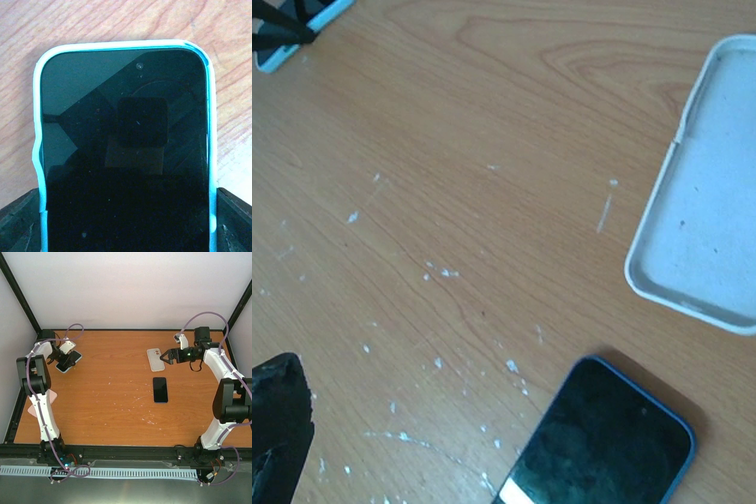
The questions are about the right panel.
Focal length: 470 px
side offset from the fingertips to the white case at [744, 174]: right: 10.7 centimetres
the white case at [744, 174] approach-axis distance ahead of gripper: 15.3 centimetres
